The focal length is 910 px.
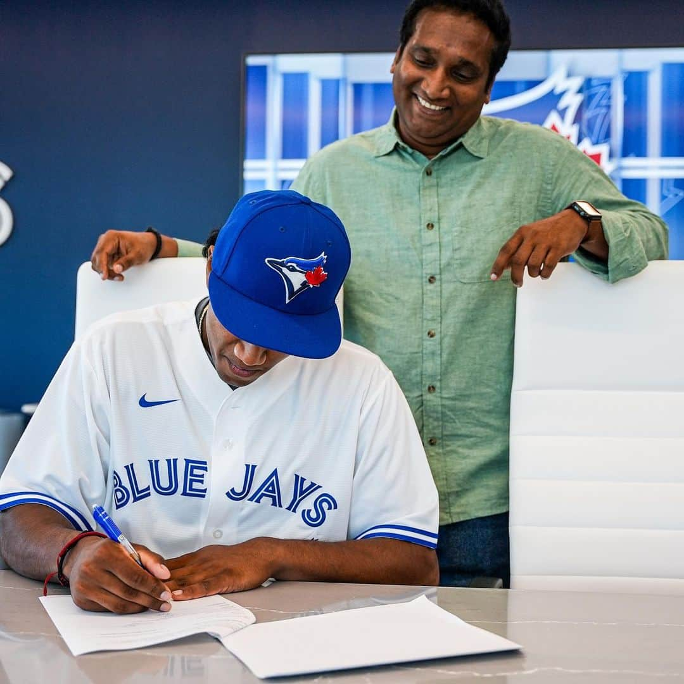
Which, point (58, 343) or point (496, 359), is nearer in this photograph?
point (496, 359)

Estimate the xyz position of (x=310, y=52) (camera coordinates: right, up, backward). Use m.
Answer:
(-0.13, 1.22, -3.83)

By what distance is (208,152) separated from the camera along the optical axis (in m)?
4.04

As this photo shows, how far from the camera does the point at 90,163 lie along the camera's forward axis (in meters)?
4.09

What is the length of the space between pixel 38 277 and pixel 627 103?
2654mm

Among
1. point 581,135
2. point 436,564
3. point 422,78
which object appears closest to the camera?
point 436,564

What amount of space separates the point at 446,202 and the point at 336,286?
64cm

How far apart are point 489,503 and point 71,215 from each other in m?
2.80

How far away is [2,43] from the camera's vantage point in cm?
412

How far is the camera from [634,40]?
12.4 ft

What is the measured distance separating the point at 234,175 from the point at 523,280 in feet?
8.26

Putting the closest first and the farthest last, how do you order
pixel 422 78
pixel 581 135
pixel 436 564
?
pixel 436 564 < pixel 422 78 < pixel 581 135

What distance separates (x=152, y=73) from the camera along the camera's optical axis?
160 inches

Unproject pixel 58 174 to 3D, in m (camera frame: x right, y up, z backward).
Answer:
(-1.28, 0.76, -4.10)

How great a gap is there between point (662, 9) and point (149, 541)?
3277mm

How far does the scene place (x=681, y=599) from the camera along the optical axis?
1400 millimetres

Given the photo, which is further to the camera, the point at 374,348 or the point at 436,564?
the point at 374,348

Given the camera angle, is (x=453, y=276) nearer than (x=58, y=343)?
Yes

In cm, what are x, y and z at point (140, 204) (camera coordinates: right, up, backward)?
(-90, 62, -407)

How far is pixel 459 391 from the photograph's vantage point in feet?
6.46

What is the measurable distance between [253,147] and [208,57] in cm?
51

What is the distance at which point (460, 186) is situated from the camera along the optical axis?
2.03m

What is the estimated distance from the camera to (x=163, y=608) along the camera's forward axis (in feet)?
3.92
